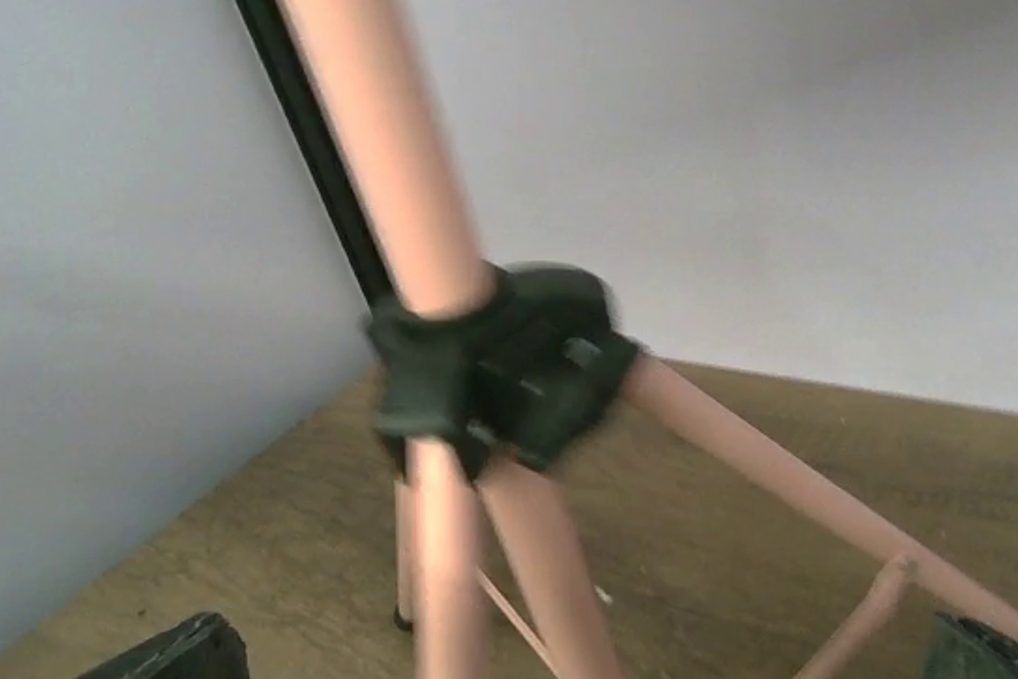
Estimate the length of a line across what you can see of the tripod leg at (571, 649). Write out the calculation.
True size ≈ 1.8 cm
Opposite edges: (550, 658), (607, 634)
Size in pixels = √((607 - 550)² + (658 - 634)²) = 62 px
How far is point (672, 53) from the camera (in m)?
0.473
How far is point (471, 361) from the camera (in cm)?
14.4
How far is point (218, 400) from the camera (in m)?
0.696
